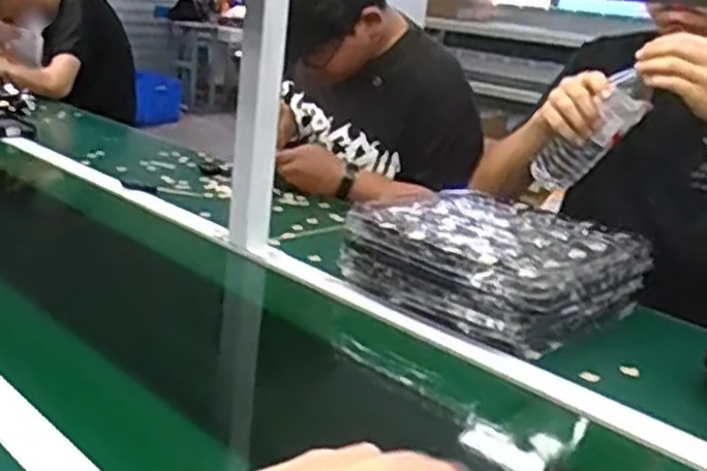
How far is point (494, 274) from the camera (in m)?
0.935
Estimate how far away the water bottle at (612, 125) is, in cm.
105.3
